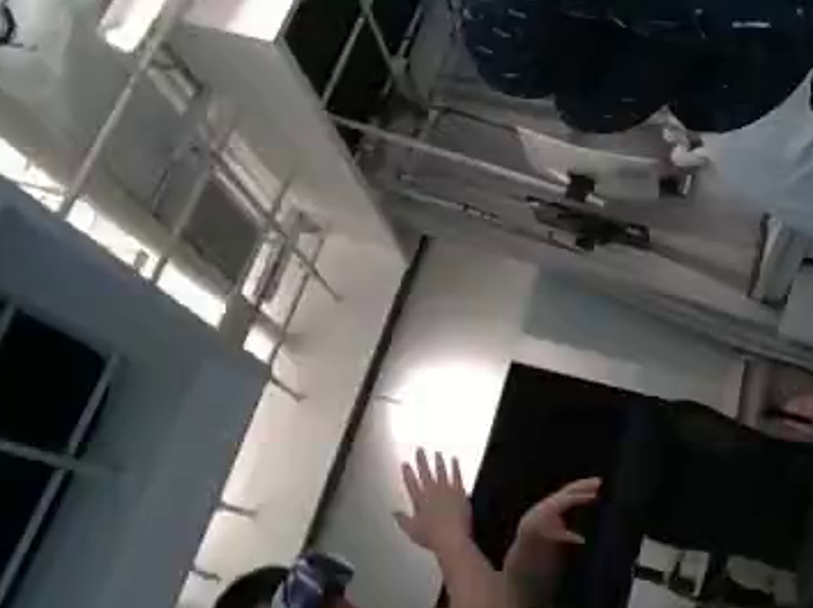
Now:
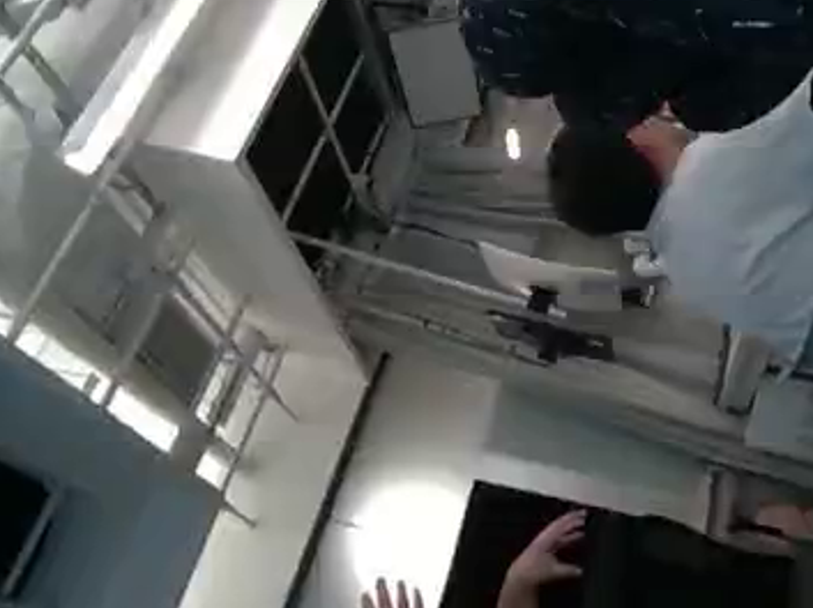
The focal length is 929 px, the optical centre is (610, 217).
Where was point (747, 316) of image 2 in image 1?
[792, 206]
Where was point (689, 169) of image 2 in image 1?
hidden
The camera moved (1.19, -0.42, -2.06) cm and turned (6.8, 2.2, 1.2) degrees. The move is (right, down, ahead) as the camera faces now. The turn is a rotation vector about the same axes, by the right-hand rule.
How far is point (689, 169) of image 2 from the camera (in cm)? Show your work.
In image 1: hidden, so can't triangulate
Estimated depth ≈ 123.0 cm
